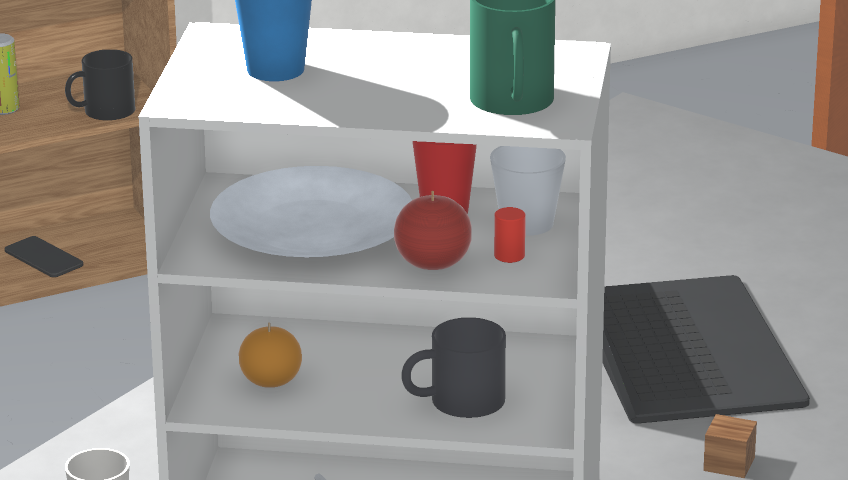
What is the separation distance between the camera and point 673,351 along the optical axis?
346.9cm

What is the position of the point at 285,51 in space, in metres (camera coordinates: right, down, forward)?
(-0.141, -0.192, 2.884)

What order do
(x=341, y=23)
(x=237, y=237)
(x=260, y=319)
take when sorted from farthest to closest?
(x=341, y=23), (x=260, y=319), (x=237, y=237)

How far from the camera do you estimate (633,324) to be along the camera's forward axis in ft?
11.590

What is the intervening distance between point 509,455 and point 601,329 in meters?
0.215

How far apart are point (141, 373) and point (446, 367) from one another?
5.956ft

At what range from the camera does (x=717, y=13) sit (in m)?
5.917

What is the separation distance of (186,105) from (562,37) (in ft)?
9.774

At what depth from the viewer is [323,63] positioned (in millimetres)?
2942

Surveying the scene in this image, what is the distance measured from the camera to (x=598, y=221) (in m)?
2.950

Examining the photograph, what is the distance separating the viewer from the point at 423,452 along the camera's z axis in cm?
324.5

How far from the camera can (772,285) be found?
11.968ft

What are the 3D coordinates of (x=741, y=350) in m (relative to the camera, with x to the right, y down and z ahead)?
(0.389, 0.135, 3.473)

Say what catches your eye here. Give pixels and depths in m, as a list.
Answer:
- cup (529, 183): 2.939 m
- cube (730, 446): 3.221 m

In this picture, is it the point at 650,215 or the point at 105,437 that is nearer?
the point at 105,437

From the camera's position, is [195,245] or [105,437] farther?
[105,437]

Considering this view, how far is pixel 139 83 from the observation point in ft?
16.502

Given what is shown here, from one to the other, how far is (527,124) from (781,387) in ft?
2.400
